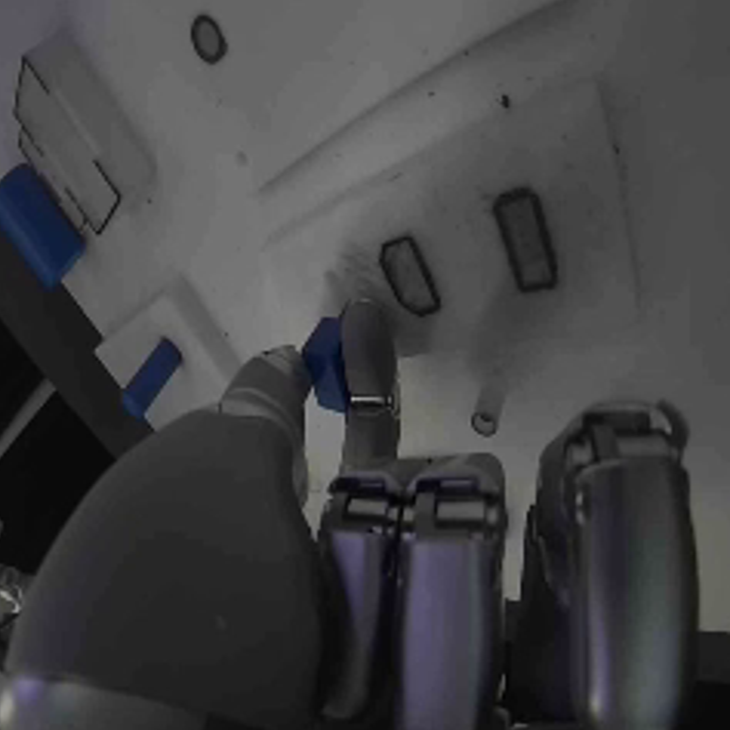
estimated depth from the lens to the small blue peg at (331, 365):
13.4 cm
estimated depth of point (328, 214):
12.9 cm
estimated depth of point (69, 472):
126.3 cm
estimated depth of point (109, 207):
15.2 cm
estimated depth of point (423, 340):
14.3 cm
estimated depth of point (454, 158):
10.2 cm
